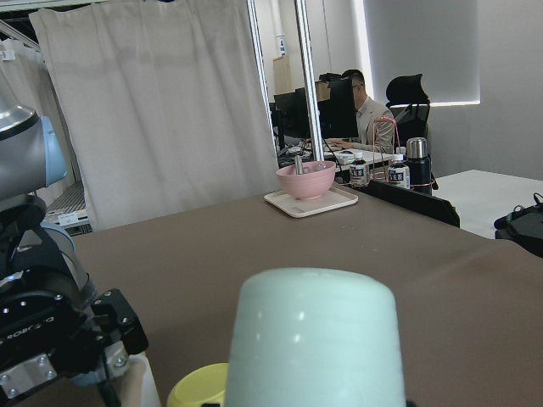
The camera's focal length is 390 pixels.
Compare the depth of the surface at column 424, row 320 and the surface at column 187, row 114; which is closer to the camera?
the surface at column 424, row 320
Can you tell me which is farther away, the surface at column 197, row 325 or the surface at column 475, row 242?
the surface at column 475, row 242
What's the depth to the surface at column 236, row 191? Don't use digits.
two hundred two centimetres
